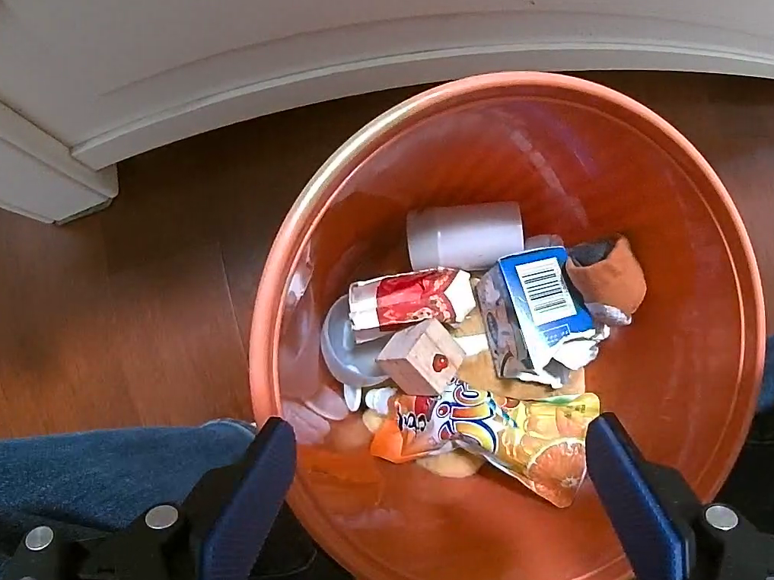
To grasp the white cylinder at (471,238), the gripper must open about 0.04 meters.
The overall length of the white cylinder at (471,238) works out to 0.08 meters.
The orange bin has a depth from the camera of 0.24 meters.
